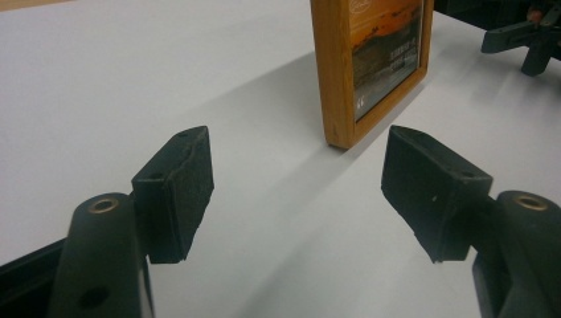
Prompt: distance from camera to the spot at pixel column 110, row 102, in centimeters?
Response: 21.1 cm

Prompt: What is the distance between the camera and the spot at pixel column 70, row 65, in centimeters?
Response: 23.3 cm

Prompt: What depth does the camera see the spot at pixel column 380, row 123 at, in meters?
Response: 0.252 m

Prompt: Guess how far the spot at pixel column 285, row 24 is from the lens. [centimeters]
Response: 36.0 cm

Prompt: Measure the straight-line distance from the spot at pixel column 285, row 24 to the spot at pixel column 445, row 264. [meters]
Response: 0.314 m

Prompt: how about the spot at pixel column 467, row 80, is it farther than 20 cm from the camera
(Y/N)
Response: Y

